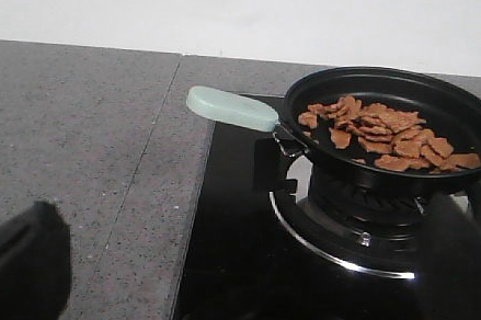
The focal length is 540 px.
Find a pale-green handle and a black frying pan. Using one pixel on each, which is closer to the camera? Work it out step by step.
Pale-green handle: at (217, 105), depth ~ 34.1 cm
Black frying pan: at (456, 114), depth ~ 45.1 cm
Comparison: 34.1 < 45.1
Closer to the camera: pale-green handle
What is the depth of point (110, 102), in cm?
57.4
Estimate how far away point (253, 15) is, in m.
0.657
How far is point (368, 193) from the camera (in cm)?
40.3
